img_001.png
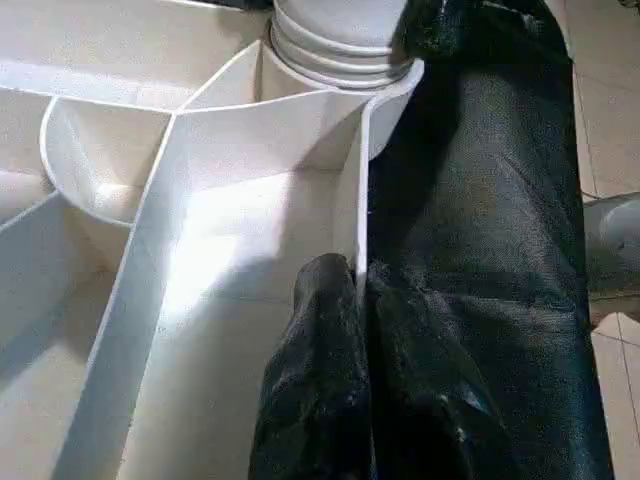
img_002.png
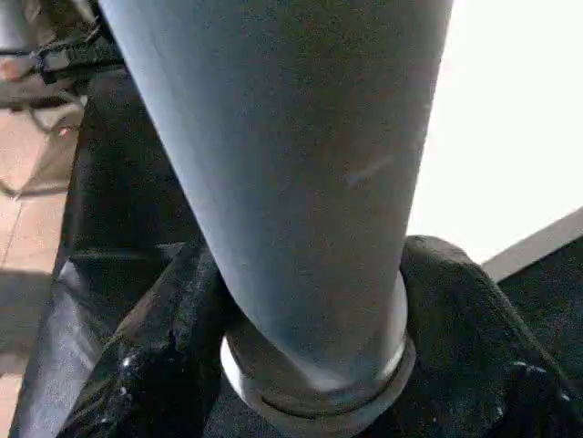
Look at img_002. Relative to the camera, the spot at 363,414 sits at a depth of nine centimetres.
